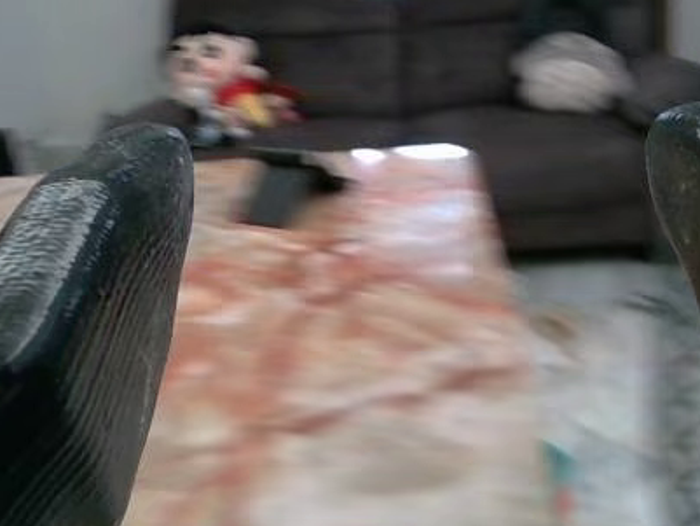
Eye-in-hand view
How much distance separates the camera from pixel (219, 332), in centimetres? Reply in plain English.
Pixel (219, 332) has a depth from the camera of 47.7 cm.
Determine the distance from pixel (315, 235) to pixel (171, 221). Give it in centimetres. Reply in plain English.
Measured in 3D, the distance from pixel (315, 235) to pixel (171, 221) is 54.5 cm.
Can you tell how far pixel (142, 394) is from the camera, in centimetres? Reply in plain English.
In camera coordinates, pixel (142, 394) has a depth of 7.6 cm.
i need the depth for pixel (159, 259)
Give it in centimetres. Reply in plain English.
Relative to the camera, pixel (159, 259) sits at a depth of 7.7 cm.
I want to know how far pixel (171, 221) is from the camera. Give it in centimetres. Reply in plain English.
The estimated depth of pixel (171, 221) from the camera is 8.2 cm.
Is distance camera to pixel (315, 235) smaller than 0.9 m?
Yep.
